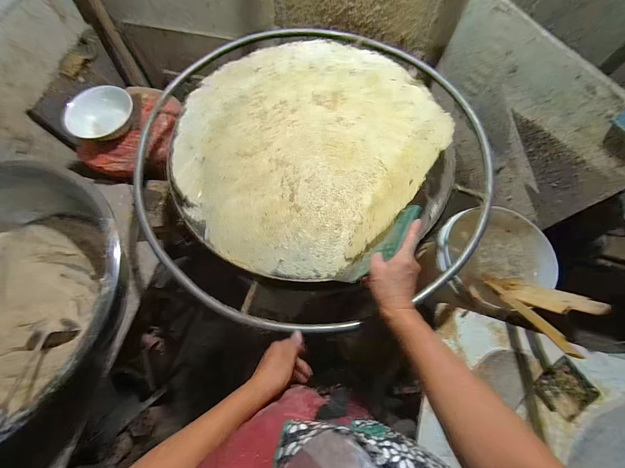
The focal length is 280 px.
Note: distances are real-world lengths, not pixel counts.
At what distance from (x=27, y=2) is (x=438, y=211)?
1.288 m

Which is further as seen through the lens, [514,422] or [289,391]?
[289,391]

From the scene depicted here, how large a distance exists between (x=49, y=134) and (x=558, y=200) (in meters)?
1.586

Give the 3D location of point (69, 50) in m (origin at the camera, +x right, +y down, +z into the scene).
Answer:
(-0.816, -0.620, 0.926)

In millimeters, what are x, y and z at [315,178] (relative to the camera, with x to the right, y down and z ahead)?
(5, -120, 596)

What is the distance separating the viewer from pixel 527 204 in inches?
32.61

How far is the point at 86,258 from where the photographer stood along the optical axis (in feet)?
2.470

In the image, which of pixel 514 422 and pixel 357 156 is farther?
pixel 357 156

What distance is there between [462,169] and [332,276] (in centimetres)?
75.4

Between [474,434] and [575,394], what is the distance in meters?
0.505

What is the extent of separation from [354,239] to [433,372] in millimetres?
262

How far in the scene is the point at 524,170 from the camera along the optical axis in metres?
0.800

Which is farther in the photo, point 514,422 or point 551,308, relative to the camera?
point 551,308

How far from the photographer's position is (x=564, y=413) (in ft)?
1.897

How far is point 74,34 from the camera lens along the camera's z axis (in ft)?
3.065

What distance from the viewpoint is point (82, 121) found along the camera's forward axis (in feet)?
2.628

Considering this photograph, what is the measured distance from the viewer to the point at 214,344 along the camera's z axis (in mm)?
1208

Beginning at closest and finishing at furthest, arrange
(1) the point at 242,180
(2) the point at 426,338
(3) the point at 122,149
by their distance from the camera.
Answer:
(2) the point at 426,338
(1) the point at 242,180
(3) the point at 122,149

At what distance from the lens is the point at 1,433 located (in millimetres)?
456

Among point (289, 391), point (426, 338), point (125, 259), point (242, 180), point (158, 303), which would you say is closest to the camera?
point (426, 338)

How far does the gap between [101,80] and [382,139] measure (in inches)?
43.50

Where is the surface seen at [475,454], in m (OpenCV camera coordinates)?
(0.168, 0.228, 0.284)

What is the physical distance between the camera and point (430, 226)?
556 millimetres
